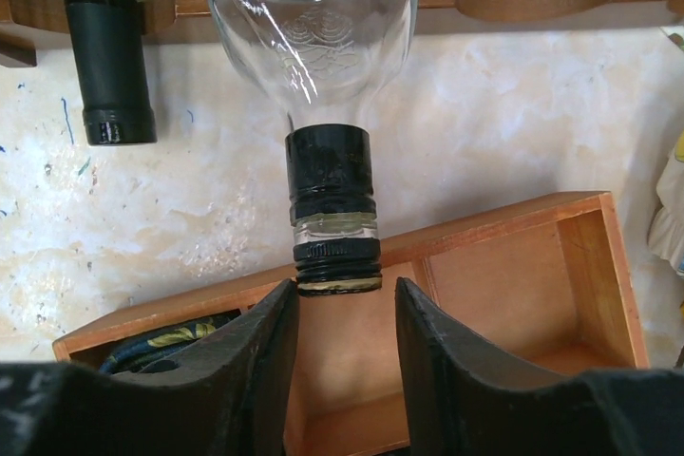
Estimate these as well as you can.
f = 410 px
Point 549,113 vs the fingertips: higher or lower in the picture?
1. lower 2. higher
2. higher
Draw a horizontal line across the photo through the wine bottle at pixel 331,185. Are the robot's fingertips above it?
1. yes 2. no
2. no
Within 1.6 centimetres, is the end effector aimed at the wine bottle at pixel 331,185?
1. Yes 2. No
2. No
